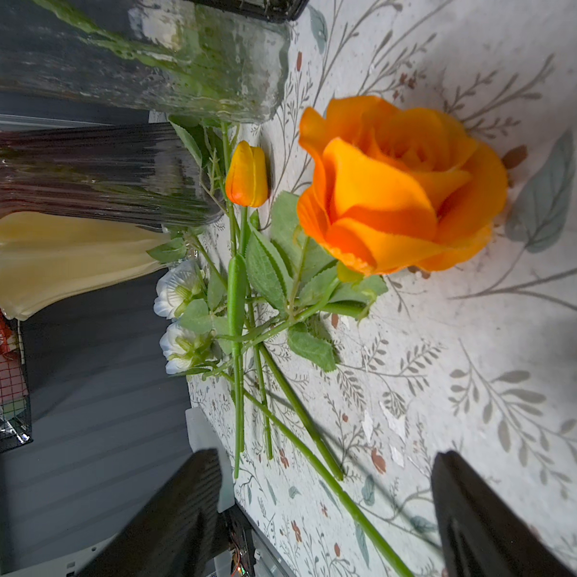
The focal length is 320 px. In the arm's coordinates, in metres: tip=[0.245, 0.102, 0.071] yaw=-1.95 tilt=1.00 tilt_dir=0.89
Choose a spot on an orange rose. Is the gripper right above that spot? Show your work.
Orange rose: at (401, 203)
Going straight down, the gripper lands at: (468, 395)
Gap right in the picture ≈ 0.000 m
Gap up in the picture ≈ 0.071 m
Picture right, in the arm's axes = (cos(yaw), sin(yaw)) = (cos(-1.95), sin(-1.95)) = (-0.370, -0.929)
Picture up, in the arm's axes = (-sin(yaw), cos(yaw)) = (0.929, -0.370)
Move = gap right × picture right + gap up × picture up = 0.000 × (-0.370, -0.929) + 0.071 × (0.929, -0.370) = (0.066, -0.026) m
New position = tip + move = (0.245, 0.102) + (0.066, -0.026) = (0.311, 0.076) m
Distance to move = √(0.066² + (-0.026)²) = 0.071 m
Lined up (within 0.02 m)? 0.071 ≥ 0.02, so no
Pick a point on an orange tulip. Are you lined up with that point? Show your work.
Orange tulip: at (247, 187)
Going straight down, the gripper lands at: (468, 395)
Gap right in the picture ≈ -0.178 m
Gap up in the picture ≈ 0.083 m
Picture right, in the arm's axes = (cos(yaw), sin(yaw)) = (cos(-1.95), sin(-1.95)) = (-0.370, -0.929)
Picture up, in the arm's axes = (-sin(yaw), cos(yaw)) = (0.929, -0.370)
Move = gap right × picture right + gap up × picture up = -0.178 × (-0.370, -0.929) + 0.083 × (0.929, -0.370) = (0.143, 0.135) m
New position = tip + move = (0.245, 0.102) + (0.143, 0.135) = (0.388, 0.237) m
Distance to move = √(0.143² + 0.135²) = 0.197 m
Lined up (within 0.02 m)? 0.197 ≥ 0.02, so no
